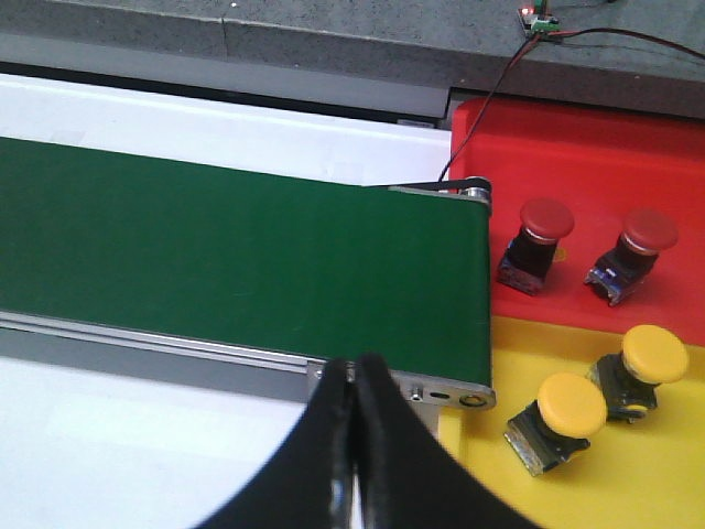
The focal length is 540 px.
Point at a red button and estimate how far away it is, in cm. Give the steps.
Location: (546, 217)
Opposite edges: (521, 218), (573, 218)
Span in pixels = 573 - 521 = 52 px
True span: about 3.6 cm
Depth = focal length * true span / span in pixels = 540 * 3.6 / 52 = 37.4 cm
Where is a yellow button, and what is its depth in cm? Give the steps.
Location: (571, 402)
Opposite edges: (543, 419), (599, 391)
Span in pixels = sqrt((599 - 543)^2 + (419 - 391)^2) = 63 px
True span: about 3.7 cm
Depth = focal length * true span / span in pixels = 540 * 3.7 / 63 = 31.7 cm
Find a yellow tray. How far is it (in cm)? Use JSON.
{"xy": [640, 476], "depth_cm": 34.9}
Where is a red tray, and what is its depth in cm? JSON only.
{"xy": [608, 162], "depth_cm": 53.7}
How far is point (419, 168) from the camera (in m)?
0.530
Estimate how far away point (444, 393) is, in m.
0.320
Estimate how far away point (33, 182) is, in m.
0.406
